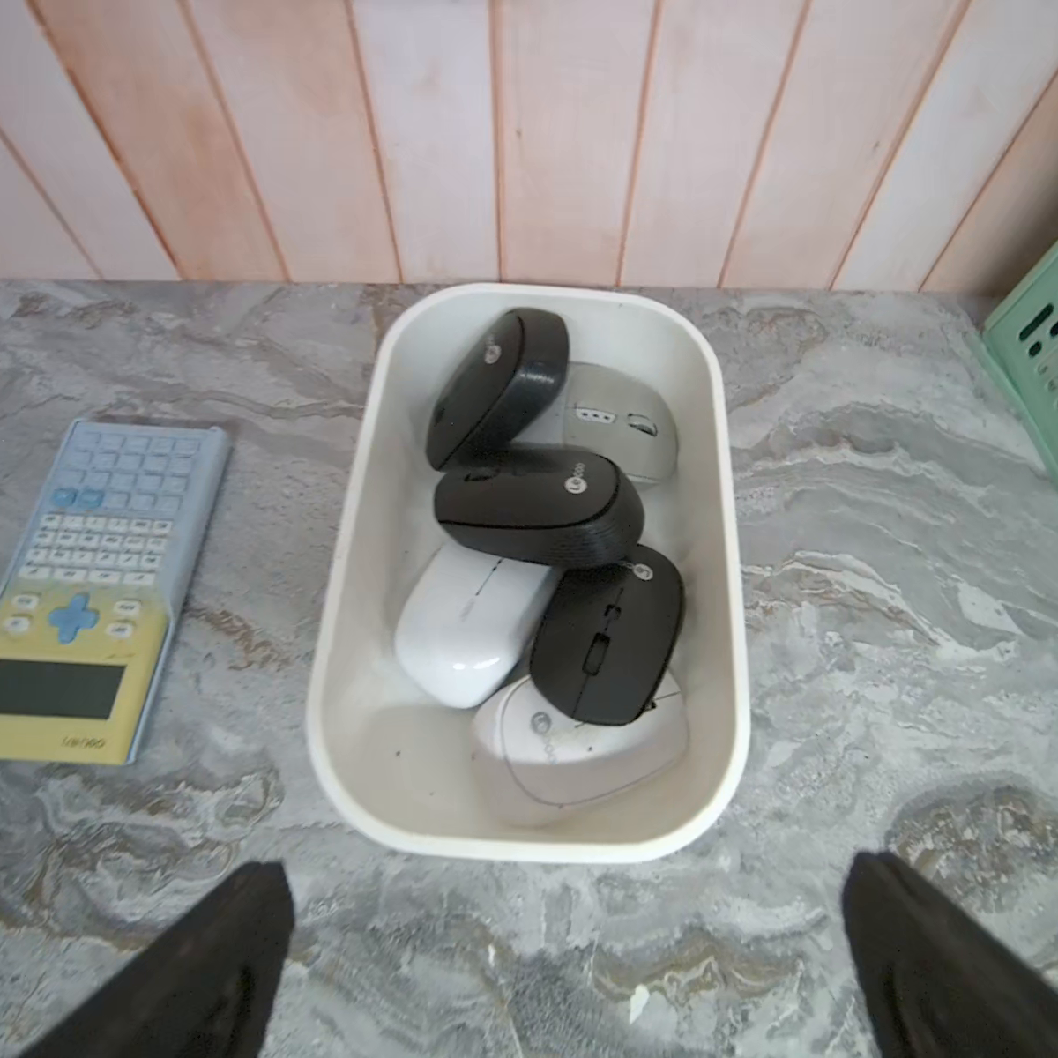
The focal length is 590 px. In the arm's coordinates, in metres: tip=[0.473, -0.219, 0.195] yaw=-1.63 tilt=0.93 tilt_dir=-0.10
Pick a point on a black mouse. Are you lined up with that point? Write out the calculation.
Black mouse: at (608, 629)
Going straight down, the gripper lands at: (541, 862)
Gap right in the image ≈ 0.026 m
Gap up in the image ≈ 0.084 m
Image right, in the arm's axes = (cos(yaw), sin(yaw)) = (cos(-1.63), sin(-1.63)) = (-0.059, -0.998)
Image up, in the arm's axes = (-sin(yaw), cos(yaw)) = (0.998, -0.059)
Move = gap right × image right + gap up × image up = 0.026 × (-0.059, -0.998) + 0.084 × (0.998, -0.059) = (0.082, -0.031) m
New position = tip + move = (0.473, -0.219) + (0.082, -0.031) = (0.555, -0.250) m
Distance to move = √(0.082² + (-0.031)²) = 0.088 m
Lined up (within 0.02 m)? 0.088 ≥ 0.02, so no
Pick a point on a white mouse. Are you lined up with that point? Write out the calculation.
White mouse: at (479, 597)
Going straight down, the gripper lands at: (541, 862)
Gap right in the image ≈ -0.032 m
Gap up in the image ≈ 0.102 m
Image right, in the arm's axes = (cos(yaw), sin(yaw)) = (cos(-1.63), sin(-1.63)) = (-0.059, -0.998)
Image up, in the arm's axes = (-sin(yaw), cos(yaw)) = (0.998, -0.059)
Move = gap right × image right + gap up × image up = -0.032 × (-0.059, -0.998) + 0.102 × (0.998, -0.059) = (0.104, 0.026) m
New position = tip + move = (0.473, -0.219) + (0.104, 0.026) = (0.577, -0.193) m
Distance to move = √(0.104² + 0.026²) = 0.107 m
Lined up (within 0.02 m)? 0.107 ≥ 0.02, so no
